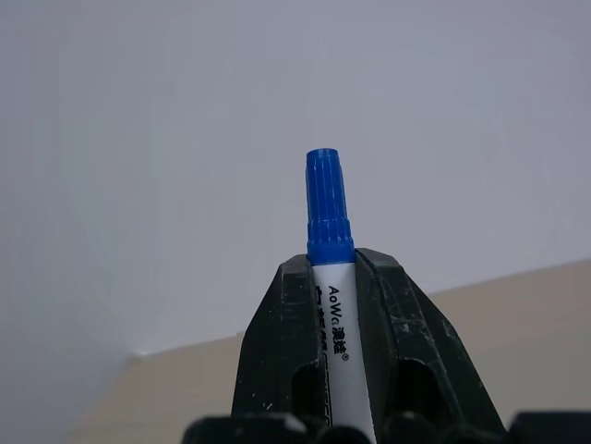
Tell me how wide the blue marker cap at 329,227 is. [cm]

1.0 cm.

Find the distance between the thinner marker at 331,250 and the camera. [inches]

3.8 in.

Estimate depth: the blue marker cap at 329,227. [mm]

97 mm.

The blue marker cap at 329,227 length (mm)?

33 mm.

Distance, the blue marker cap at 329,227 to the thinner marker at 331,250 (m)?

0.006 m.

